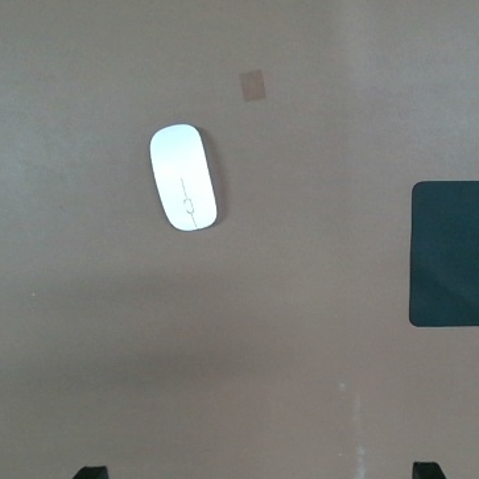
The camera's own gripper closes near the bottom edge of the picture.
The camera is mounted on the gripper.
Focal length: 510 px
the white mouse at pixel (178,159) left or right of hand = left
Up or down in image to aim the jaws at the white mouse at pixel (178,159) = up
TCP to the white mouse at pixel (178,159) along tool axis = 403 millimeters
